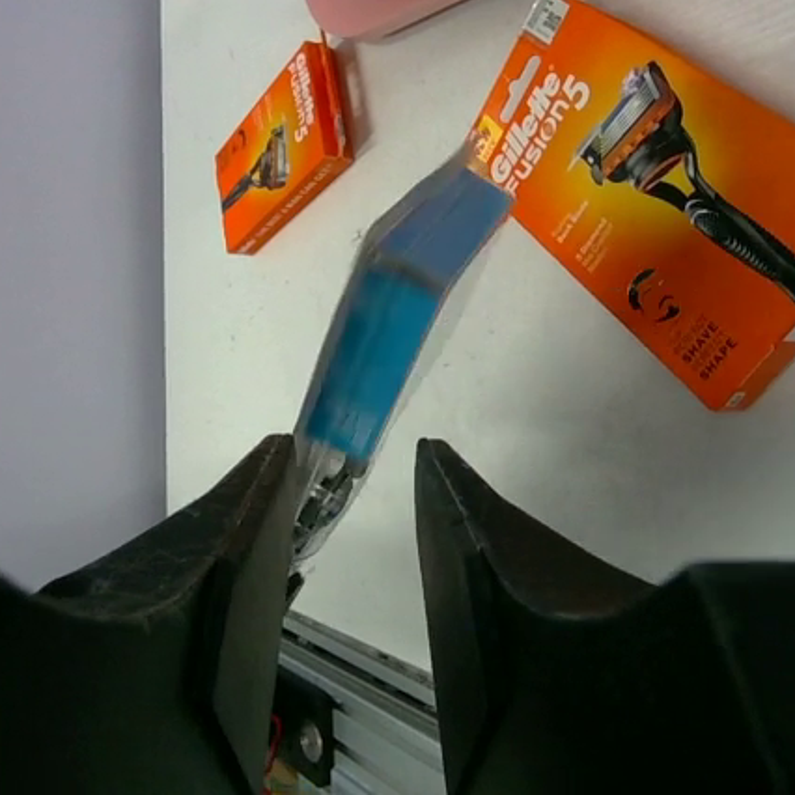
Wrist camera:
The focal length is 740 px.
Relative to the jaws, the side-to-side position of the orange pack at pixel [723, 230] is 14.3 centimetres right.
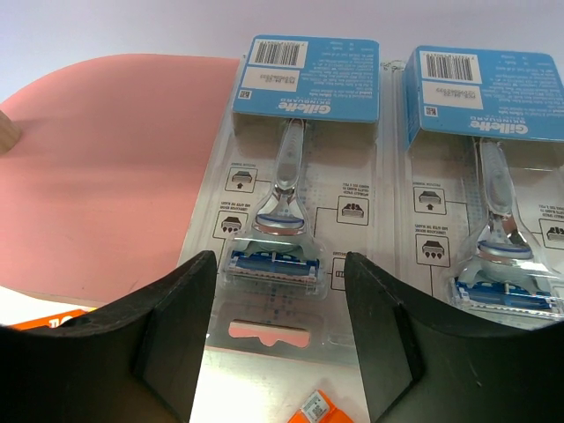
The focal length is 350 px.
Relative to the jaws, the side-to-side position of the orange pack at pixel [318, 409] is 3.5 centimetres right.
